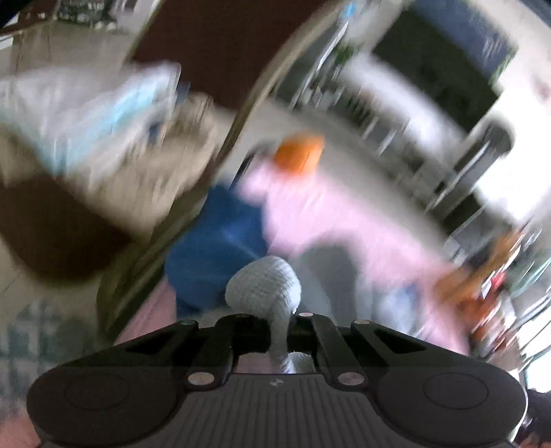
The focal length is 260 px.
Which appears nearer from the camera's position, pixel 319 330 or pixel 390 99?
pixel 319 330

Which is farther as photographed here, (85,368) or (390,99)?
(390,99)

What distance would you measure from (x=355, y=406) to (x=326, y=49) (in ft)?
7.601

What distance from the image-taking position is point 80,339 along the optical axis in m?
0.185

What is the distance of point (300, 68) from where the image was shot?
5.921 ft

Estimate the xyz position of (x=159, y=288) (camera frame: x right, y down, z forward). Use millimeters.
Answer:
(-136, 51, 268)

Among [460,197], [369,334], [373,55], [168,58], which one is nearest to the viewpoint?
[369,334]

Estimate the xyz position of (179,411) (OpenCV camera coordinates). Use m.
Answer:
(-0.022, 0.038, 0.045)

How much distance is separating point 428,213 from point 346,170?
42.80 inches

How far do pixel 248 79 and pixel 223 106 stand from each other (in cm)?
6.6

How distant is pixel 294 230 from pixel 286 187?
0.115 m

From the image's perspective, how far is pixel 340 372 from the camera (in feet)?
0.202

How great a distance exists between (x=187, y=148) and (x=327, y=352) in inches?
13.45

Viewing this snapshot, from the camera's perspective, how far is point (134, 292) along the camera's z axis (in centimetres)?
25.5

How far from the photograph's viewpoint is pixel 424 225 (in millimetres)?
2053

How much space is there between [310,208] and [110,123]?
15.70 inches

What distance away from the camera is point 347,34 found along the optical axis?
5.304 feet

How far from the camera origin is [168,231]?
0.982ft

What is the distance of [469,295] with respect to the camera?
0.512 m

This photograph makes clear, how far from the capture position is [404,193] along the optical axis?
7.289 ft

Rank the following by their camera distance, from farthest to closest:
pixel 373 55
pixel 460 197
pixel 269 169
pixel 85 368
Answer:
pixel 460 197, pixel 373 55, pixel 269 169, pixel 85 368

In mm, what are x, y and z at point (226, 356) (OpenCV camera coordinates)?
(-15, 33, 69)

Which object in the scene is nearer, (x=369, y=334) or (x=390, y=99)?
(x=369, y=334)
